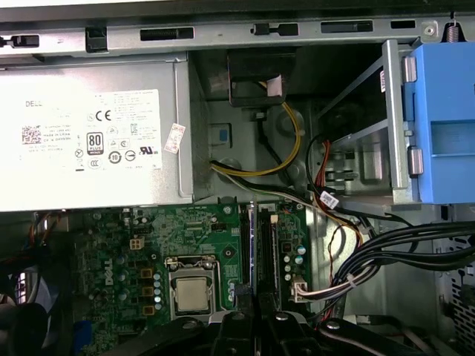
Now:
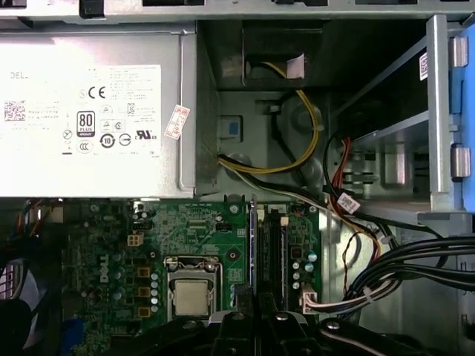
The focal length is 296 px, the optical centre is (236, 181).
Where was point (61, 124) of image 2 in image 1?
[73, 145]
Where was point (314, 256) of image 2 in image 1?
[303, 250]
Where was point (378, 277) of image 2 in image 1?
[359, 264]
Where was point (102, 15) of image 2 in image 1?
[106, 50]
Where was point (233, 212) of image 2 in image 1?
[226, 213]
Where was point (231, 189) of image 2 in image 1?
[224, 191]
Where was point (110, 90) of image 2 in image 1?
[115, 113]
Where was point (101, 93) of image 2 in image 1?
[107, 116]
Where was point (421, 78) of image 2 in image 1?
[382, 90]
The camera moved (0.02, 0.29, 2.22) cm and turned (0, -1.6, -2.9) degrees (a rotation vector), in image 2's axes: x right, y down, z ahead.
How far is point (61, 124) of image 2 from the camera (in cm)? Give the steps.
Same point in image 1: (73, 145)
Lens distortion: small
Corrected for the turn = (73, 145) rotated by (0, 1.6, 2.9) degrees = (86, 138)
Shift in x = 86 − 61 = 25 px
Pixels from centre = 86 − 236 = -150 px
Depth = (focal length × move right − pixels from centre × move ahead) / shift = (296 × 0.02 − (-150) × 2.22) / 25 = (5.92 − (-333)) / 25 = 338.92 / 25 = 13.6 cm
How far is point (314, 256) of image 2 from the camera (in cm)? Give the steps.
Same point in image 1: (303, 250)
Lens distortion: small
Corrected for the turn = (303, 250) rotated by (0, 1.6, 2.9) degrees = (308, 254)
Shift in x = 308 − 314 = -6 px, too small to triangulate
Depth by eye ≈ 26.3 cm
